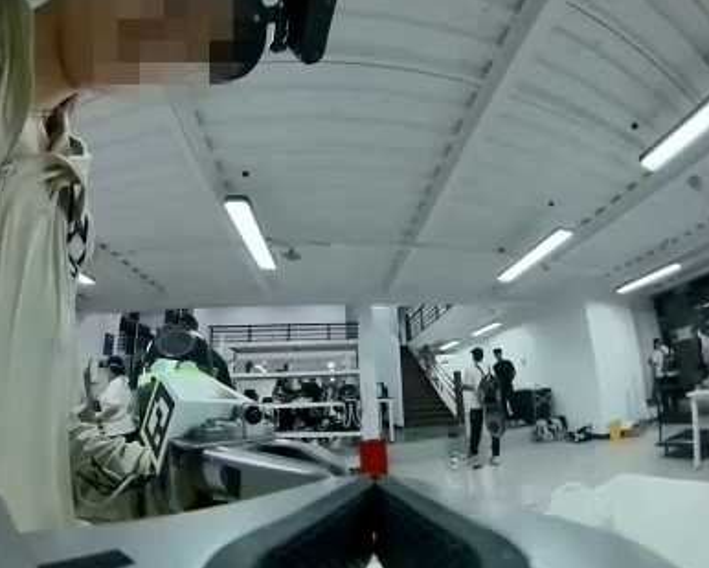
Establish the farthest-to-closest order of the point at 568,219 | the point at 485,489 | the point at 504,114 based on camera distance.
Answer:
the point at 568,219, the point at 485,489, the point at 504,114

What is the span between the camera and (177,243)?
3.049m

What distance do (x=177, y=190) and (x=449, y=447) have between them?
194.97 inches

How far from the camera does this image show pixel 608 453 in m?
2.379

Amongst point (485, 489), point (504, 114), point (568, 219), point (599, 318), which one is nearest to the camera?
point (504, 114)

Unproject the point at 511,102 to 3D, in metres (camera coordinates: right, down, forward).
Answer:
(1.043, -1.310, 1.647)

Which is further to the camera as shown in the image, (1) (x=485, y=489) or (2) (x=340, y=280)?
(2) (x=340, y=280)

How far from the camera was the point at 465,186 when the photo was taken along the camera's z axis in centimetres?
249.9

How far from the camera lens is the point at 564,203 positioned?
2540mm

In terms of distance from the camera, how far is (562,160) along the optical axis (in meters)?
2.049

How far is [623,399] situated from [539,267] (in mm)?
3076

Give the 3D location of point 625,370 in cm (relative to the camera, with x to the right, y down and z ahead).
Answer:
(486.1, 133.6, 350.3)

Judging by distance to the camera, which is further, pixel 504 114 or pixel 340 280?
pixel 340 280

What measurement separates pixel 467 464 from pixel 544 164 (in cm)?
374.0

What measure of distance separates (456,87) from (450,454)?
4.447 m

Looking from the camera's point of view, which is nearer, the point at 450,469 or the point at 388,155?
the point at 388,155

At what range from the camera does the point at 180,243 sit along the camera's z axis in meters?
3.051

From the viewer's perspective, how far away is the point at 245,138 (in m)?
1.946

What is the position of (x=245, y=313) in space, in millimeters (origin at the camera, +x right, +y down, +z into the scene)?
(-2737, 676, 6737)

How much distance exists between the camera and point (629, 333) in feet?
12.388

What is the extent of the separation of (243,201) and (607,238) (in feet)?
14.291

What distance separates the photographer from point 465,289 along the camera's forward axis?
468.3 cm

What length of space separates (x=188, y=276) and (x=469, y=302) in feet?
15.010
